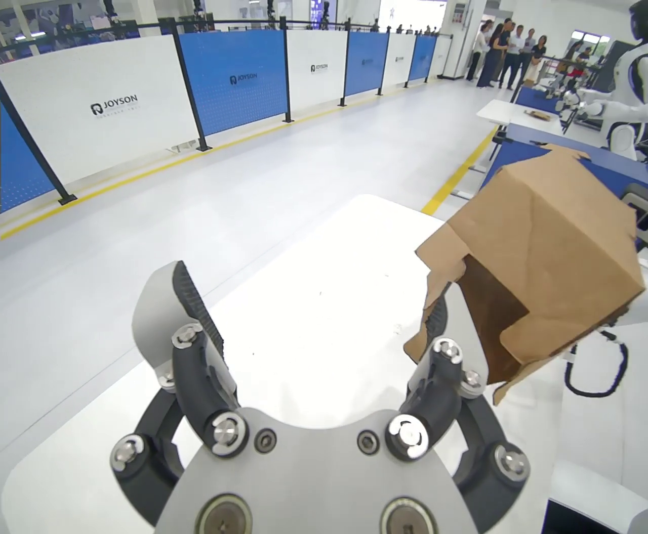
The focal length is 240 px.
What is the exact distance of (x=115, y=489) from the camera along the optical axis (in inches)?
10.94

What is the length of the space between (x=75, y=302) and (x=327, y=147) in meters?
2.731

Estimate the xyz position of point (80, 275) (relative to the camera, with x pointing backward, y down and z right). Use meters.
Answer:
(-1.430, 0.013, -1.462)

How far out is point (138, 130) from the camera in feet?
7.070

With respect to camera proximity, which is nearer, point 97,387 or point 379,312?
point 379,312

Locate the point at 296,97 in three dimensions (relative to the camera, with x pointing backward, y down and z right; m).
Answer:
(-3.397, -2.526, -0.270)

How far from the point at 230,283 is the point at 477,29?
26.591 feet

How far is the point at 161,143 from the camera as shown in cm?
236.6

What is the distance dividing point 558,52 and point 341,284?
8.126 metres

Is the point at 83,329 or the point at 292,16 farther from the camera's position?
the point at 292,16

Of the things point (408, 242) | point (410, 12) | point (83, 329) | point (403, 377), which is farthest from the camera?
point (410, 12)

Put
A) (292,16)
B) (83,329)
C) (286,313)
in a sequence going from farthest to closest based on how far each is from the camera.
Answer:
(292,16)
(83,329)
(286,313)

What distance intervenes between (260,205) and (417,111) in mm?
3743

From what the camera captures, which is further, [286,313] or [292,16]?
[292,16]

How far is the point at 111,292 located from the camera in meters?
1.359

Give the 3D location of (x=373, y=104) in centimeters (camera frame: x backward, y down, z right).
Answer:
(-422.6, -301.6, 104.2)

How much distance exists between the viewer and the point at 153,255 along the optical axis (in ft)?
5.130

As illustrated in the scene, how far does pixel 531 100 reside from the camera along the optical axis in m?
1.940

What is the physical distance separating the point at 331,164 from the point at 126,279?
209.2 cm

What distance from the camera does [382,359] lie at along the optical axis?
1.354 feet

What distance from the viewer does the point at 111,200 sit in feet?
6.547

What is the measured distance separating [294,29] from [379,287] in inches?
153.60

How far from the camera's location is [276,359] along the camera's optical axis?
16.15 inches
